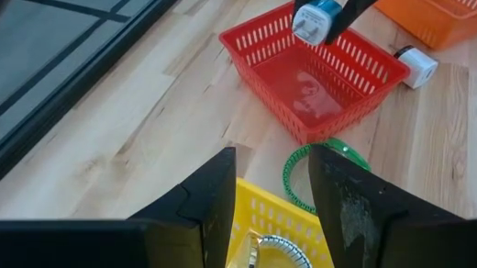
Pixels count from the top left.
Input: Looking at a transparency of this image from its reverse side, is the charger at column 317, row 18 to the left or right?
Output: left
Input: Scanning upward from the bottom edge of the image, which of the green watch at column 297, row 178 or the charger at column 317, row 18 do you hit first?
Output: the green watch
